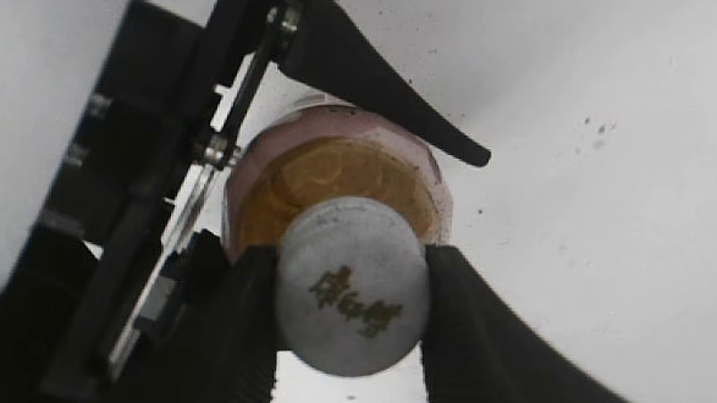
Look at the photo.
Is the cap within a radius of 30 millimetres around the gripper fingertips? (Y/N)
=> Y
